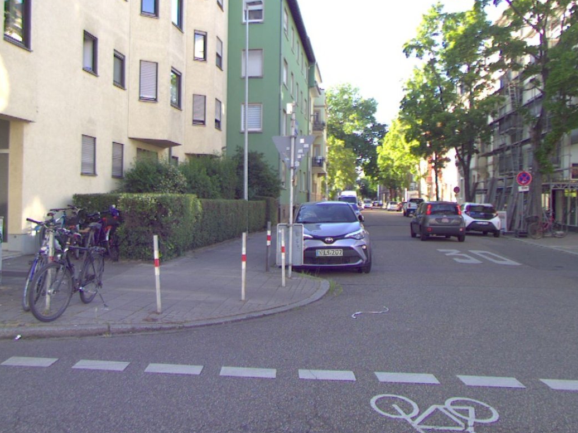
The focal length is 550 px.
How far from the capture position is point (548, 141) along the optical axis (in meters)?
25.7

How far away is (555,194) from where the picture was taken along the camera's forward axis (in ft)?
103

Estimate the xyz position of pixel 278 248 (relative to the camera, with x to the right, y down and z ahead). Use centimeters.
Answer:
(-21, 51, 918)

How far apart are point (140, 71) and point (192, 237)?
642 cm

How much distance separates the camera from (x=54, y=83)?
12.9 m

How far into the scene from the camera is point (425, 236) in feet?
71.4

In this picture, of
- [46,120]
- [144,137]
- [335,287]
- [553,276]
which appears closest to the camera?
[335,287]

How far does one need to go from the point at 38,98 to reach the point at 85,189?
3.09 m

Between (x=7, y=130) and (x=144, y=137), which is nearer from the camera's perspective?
(x=7, y=130)

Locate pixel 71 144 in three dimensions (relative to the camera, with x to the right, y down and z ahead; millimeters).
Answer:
(-5683, -1799, 13771)

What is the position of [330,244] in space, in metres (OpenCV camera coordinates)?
(0.81, 0.55, 11.36)

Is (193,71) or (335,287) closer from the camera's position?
(335,287)

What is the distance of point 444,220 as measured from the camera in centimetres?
2124

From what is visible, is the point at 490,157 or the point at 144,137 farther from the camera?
the point at 490,157

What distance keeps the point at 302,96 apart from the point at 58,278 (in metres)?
41.7

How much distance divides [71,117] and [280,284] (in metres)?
7.86

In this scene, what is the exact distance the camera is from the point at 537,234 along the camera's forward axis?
2458 centimetres

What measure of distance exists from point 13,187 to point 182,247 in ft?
14.0

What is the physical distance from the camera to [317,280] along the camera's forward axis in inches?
393

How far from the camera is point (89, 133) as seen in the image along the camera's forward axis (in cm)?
1475

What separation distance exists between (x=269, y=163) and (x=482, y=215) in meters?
10.2

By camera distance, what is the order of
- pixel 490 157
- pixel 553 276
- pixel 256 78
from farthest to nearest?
pixel 490 157 > pixel 256 78 > pixel 553 276

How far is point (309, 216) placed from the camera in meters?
13.9
